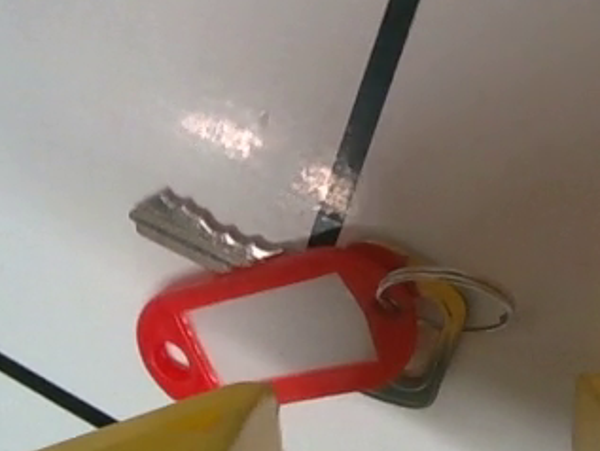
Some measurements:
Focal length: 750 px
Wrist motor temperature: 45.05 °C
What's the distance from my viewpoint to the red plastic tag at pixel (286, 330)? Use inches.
Approx. 4.5 inches
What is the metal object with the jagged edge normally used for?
It is normally used for opening and closing a lock.
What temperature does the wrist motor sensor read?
The wrist motor sensor reads 45.05 °C.
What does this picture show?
A key on a metal ring with a red plastic tag lies on a shiny white surface with dark lines, with yellow gripper fingers at the bottom edge.
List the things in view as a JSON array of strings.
["key", "red tag with a blank label", "metal ring", "white surface with dark lines", "yellow gripper fingers"]
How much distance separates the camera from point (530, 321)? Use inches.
Approx. 3.9 inches
